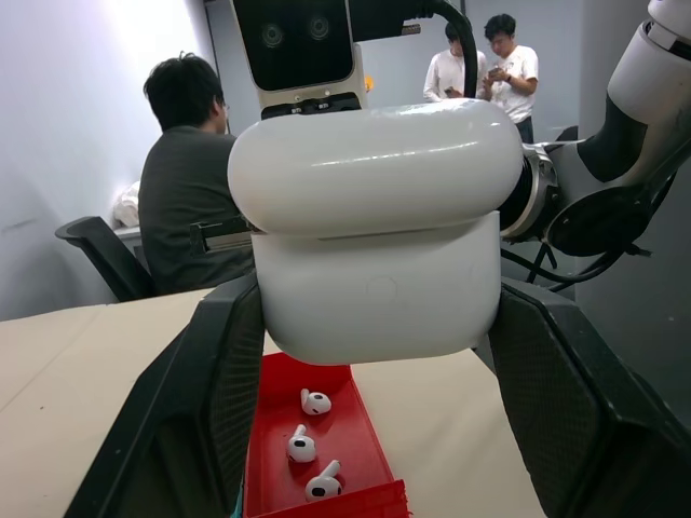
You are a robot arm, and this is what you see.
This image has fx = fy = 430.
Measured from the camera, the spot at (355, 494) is 19.9 cm away.
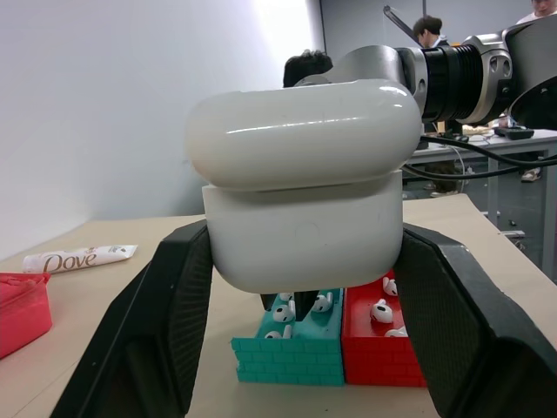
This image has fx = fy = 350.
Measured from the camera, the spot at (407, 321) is 8.4 cm away.
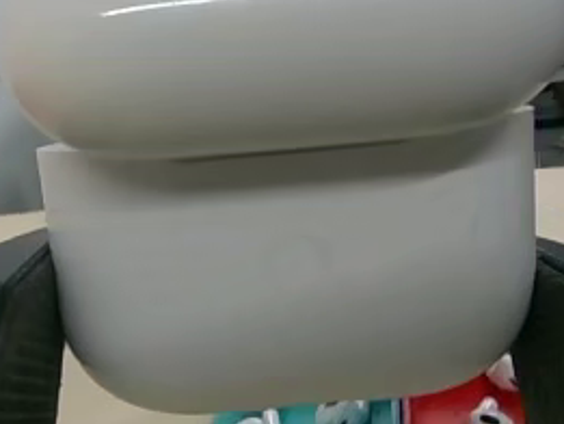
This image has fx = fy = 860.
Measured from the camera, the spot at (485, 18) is 7.4 cm away.
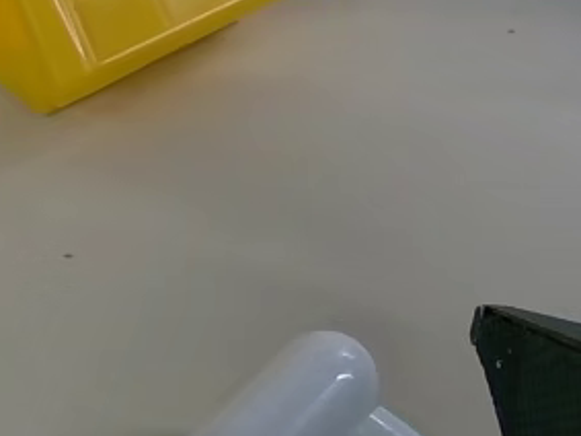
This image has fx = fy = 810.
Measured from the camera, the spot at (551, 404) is 9.0 cm away.
